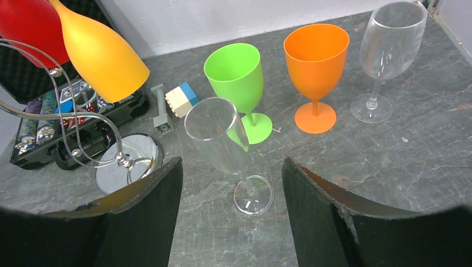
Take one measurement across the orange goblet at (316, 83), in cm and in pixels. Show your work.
Physical size ≈ 18.2 cm
Edge pixels: (316, 24), (316, 133)
Apparent size = 133 - 24 = 109 px
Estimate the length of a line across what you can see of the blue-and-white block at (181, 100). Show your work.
Physical size ≈ 6.2 cm
Edge pixels: (170, 108), (194, 93)
Apparent size = sqrt((194 - 170)^2 + (108 - 93)^2) = 28 px
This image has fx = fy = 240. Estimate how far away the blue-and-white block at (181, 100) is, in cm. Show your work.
Depth = focal length * physical size / apparent size = 240 * 6.2 / 28 = 53.1 cm
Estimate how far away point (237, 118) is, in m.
0.226
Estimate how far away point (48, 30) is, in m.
0.346
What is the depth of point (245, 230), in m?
0.367
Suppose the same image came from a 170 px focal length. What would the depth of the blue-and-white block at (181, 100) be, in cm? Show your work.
Depth = focal length * physical size / apparent size = 170 * 6.2 / 28 = 37.6 cm
